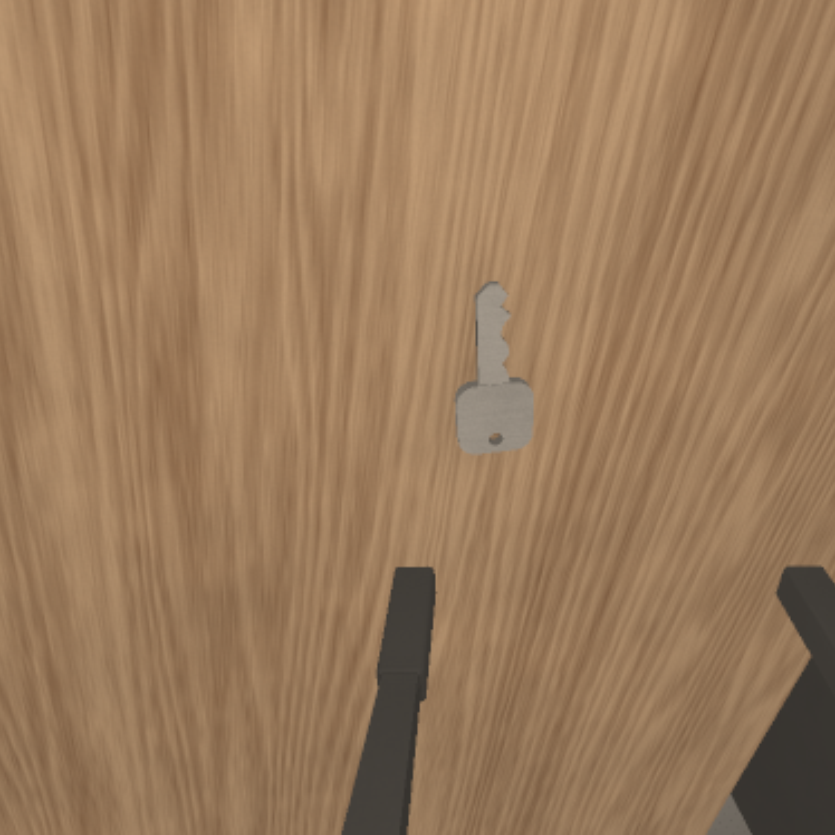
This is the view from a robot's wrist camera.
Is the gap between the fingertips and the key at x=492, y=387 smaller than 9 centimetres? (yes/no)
yes
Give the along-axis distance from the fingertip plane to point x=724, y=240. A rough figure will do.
Approximately 8 centimetres.
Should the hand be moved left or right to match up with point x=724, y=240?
Right for point x=724, y=240.
